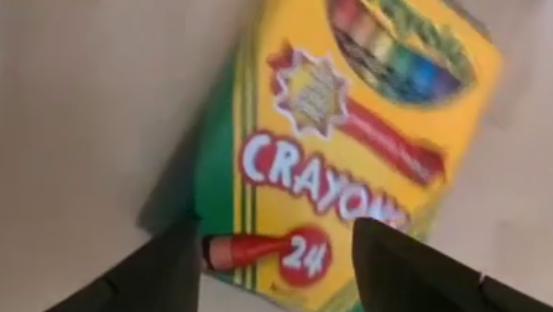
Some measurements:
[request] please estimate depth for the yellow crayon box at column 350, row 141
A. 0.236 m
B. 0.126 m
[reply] B. 0.126 m
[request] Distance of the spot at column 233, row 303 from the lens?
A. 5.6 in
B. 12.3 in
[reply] A. 5.6 in
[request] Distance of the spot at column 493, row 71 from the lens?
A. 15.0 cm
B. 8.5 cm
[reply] A. 15.0 cm
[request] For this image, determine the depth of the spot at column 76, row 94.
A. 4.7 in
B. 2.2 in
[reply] A. 4.7 in
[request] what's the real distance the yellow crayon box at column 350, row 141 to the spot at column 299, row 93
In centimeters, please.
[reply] 1.9 cm
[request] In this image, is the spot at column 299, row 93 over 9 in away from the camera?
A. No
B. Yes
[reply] A. No
